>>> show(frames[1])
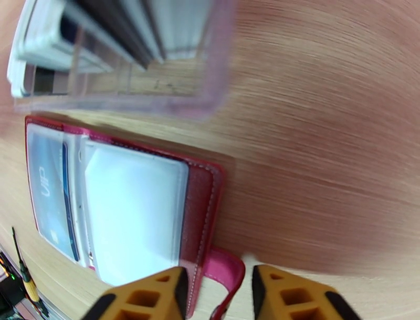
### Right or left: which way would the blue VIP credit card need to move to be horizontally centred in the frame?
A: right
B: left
A

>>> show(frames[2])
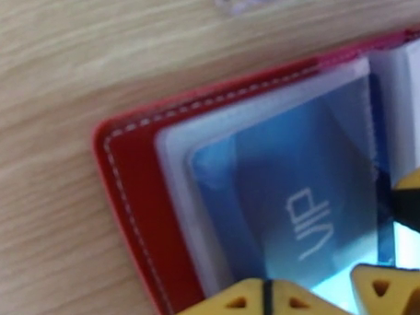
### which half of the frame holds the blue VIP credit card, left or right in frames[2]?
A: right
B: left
A

